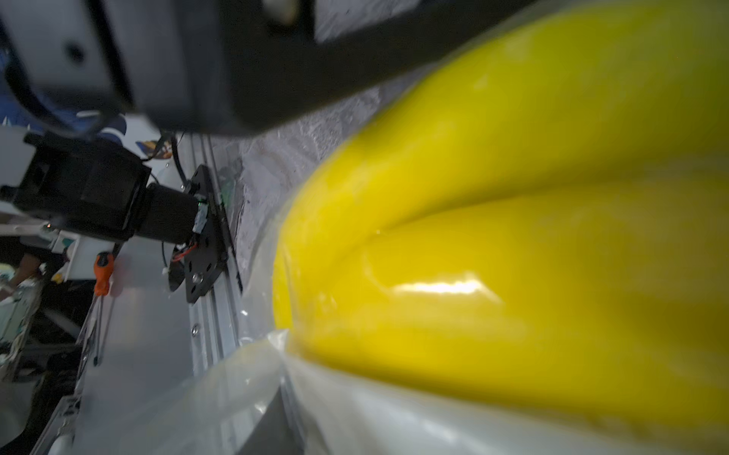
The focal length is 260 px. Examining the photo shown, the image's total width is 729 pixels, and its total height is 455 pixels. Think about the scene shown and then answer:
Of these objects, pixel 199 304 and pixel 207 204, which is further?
pixel 207 204

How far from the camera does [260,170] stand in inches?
11.31

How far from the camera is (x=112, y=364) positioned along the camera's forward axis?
42.4 centimetres

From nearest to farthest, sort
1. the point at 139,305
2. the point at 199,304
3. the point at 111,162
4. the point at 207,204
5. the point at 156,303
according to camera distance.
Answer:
the point at 111,162 → the point at 199,304 → the point at 207,204 → the point at 156,303 → the point at 139,305

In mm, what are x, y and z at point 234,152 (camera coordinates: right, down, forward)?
(-164, -89, 349)

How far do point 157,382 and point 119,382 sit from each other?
151 mm

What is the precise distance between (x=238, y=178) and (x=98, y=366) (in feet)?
1.54

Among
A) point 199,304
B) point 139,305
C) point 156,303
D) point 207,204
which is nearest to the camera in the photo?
point 199,304

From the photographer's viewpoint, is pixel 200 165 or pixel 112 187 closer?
pixel 112 187

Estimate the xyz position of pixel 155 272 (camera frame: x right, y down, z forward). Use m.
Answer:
(-0.324, 0.076, 0.416)

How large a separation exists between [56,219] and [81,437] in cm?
42.9

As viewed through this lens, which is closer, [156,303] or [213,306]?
[213,306]

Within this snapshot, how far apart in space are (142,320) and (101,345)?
0.678ft

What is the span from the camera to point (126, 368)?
1.227 feet

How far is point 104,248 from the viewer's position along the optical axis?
621 millimetres

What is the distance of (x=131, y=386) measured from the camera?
0.35 meters

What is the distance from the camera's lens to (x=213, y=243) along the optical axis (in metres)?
0.29

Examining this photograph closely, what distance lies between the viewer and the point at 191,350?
0.27 metres

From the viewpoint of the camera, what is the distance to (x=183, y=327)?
29.6 centimetres

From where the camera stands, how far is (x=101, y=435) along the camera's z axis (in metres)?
0.36

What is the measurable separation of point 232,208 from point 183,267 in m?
0.10

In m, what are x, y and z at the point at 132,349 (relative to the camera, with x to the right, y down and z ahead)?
(-0.332, 0.178, 0.382)

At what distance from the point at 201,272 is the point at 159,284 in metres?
0.16
